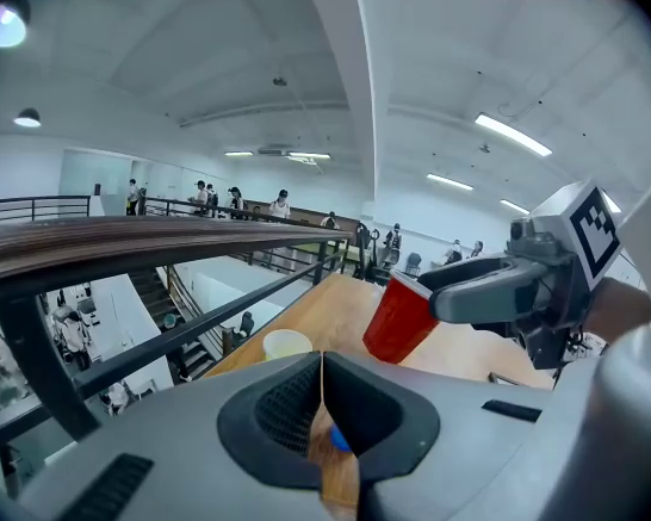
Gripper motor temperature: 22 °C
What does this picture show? A gripper's view of a wooden table with cups on it beside a railing, in a large white indoor space with people in the background.
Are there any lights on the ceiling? Yes, there are lights on the ceiling.
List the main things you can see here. Cups, wooden table, grippers, railing, stairs, people, ceiling lights
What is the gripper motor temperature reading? 22 °C
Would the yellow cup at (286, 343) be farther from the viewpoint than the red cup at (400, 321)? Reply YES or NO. YES
